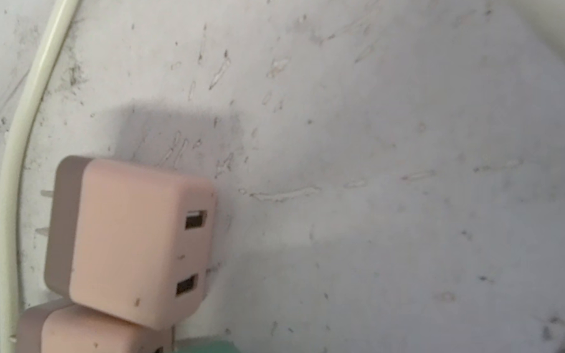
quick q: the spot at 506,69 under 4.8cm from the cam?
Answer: Nope.
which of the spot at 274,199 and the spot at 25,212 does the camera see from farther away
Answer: The spot at 25,212.
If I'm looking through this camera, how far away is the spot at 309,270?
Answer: ~12.0cm.
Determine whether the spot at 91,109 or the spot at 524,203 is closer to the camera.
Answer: The spot at 524,203.
